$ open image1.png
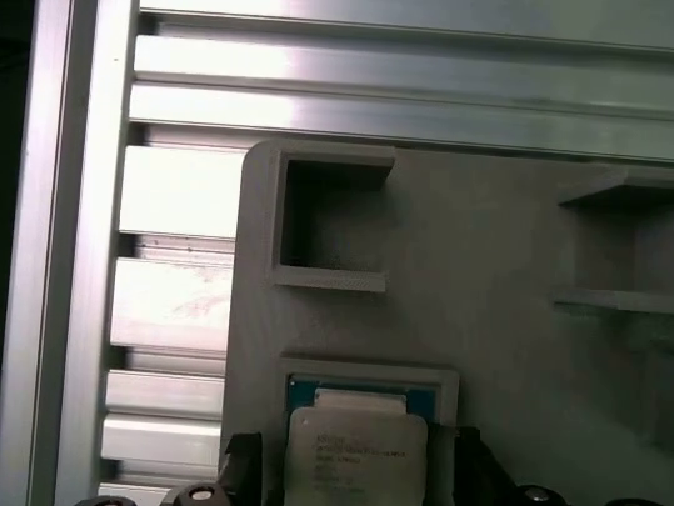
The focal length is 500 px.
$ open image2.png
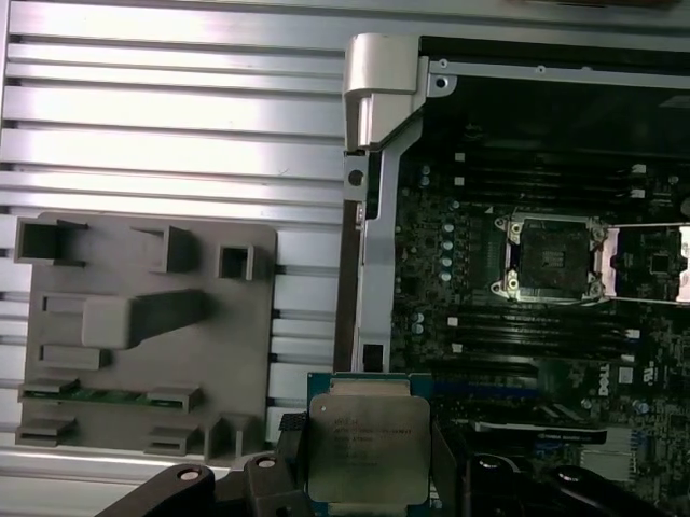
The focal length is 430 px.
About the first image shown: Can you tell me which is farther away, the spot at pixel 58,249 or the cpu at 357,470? the spot at pixel 58,249
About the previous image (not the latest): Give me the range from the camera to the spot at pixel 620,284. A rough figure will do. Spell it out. seven inches
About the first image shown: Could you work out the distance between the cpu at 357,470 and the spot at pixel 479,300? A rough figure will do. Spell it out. three inches
